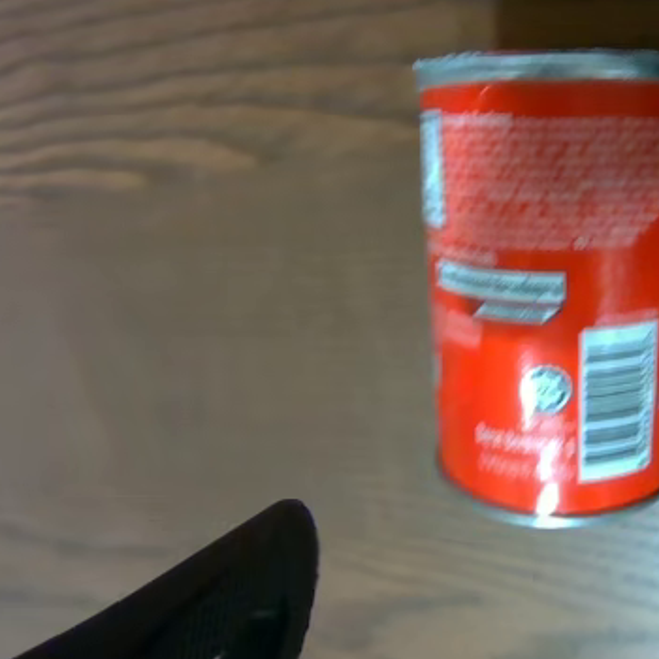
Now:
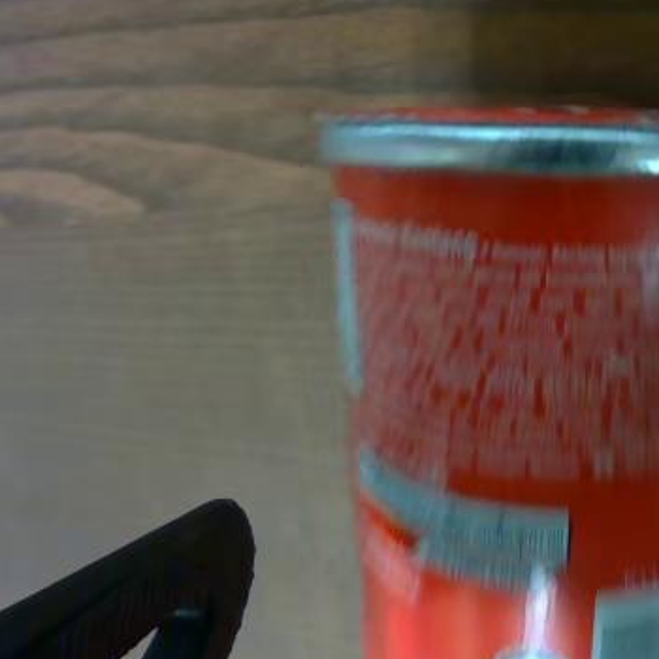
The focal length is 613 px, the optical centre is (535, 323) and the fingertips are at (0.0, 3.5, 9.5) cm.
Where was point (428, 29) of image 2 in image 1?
[466, 18]
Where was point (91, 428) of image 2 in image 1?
[213, 342]
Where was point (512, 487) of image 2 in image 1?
[532, 260]
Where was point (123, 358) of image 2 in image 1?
[239, 280]
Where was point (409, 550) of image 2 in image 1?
[473, 312]
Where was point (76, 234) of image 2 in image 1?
[206, 185]
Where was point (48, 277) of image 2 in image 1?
[180, 221]
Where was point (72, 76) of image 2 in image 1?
[205, 66]
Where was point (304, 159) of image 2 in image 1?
[379, 115]
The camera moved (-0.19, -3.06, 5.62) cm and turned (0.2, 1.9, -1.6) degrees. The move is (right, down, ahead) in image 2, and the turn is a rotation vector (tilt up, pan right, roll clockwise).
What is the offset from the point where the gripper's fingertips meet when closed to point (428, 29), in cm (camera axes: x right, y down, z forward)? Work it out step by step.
Same point in image 1: (466, 18)
Lens distortion: small
Corrected for the turn = (466, 18) rotated by (-0.2, -1.9, 1.6) degrees = (454, 17)
Parallax in x = 454 - 428 = 26 px
Pixels from centre = 454 - 535 = -81 px
Depth = (focal length * move right - pixels from centre * move ahead) / parallax = (613 * (-0.19) - (-81) * 5.62) / 26 = (-116.47 - (-455.22)) / 26 = 338.75 / 26 = 13.0 cm
Right of the camera = (x - centre x) * depth / focal length = (428 - 535) * 13.0 / 613 = -2.3 cm
Down from the camera = (y - centre y) * depth / focal length = (29 - 323) * 13.0 / 613 = -6.2 cm
From the fingertips = (right, down, depth) - fingertips = (-2.3, -6.2, 13.0) - (0.0, 3.5, 9.5) = (-2.3, -9.7, 3.5) cm
Between the fingers? no
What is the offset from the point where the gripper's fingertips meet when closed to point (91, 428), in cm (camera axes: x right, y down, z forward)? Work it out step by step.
Same point in image 1: (213, 342)
Lens distortion: small
Corrected for the turn = (213, 342) rotated by (-0.2, -1.9, 1.6) degrees = (186, 335)
Parallax in x = 186 - 91 = 95 px
Pixels from centre = 186 - 535 = -349 px
Depth = (focal length * move right - pixels from centre * move ahead) / parallax = (613 * (-0.19) - (-349) * 5.62) / 95 = (-116.47 - (-1961.38)) / 95 = 1844.91 / 95 = 19.4 cm
Right of the camera: about -14.2 cm
Down from the camera: about 3.4 cm
From the fingertips = (right, down, depth) - fingertips = (-14.2, 3.4, 19.4) - (0.0, 3.5, 9.5) = (-14.2, -0.1, 9.9) cm
Between the fingers? no
